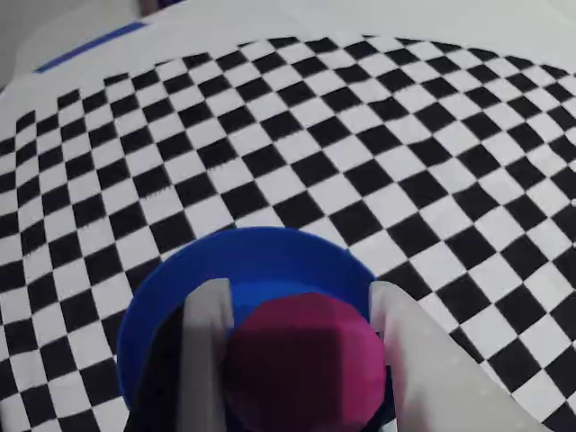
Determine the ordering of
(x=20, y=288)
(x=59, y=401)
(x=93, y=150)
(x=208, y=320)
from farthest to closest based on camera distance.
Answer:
(x=93, y=150)
(x=20, y=288)
(x=59, y=401)
(x=208, y=320)

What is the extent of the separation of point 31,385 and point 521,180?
0.282m

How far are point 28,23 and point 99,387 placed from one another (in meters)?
1.020

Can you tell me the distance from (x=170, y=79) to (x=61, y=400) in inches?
9.09

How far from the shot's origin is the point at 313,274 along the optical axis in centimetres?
20.9

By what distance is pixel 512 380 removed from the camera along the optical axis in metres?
0.187

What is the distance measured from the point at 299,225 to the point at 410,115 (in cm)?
10.1

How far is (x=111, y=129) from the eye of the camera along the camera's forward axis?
29.5 centimetres

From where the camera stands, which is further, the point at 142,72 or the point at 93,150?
the point at 142,72

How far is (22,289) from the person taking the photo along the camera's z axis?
21.9 centimetres

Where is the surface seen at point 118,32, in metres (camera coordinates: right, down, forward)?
(-0.184, -0.161, 0.379)

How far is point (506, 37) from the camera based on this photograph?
34.8 centimetres

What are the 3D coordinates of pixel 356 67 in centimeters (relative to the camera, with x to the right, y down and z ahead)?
(2.2, -9.6, 31.8)

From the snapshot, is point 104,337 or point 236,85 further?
point 236,85

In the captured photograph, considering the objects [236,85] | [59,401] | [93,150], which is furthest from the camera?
[236,85]

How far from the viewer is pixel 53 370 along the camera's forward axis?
19.1cm

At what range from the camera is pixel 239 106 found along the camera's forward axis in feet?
0.982

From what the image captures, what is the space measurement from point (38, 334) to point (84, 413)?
5.3cm

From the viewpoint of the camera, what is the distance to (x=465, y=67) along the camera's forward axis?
0.319m

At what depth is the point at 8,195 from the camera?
0.866 feet

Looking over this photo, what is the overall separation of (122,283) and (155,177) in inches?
2.74

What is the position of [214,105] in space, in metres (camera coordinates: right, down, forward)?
(-0.069, -0.068, 0.301)

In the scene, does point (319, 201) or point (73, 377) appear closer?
point (73, 377)
